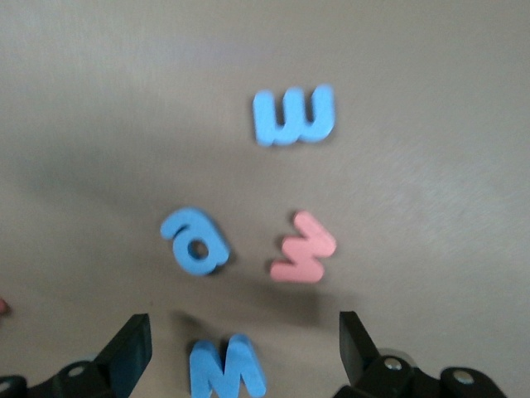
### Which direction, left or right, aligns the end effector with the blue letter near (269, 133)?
Should be right.

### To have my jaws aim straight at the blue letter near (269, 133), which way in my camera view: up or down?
Up.

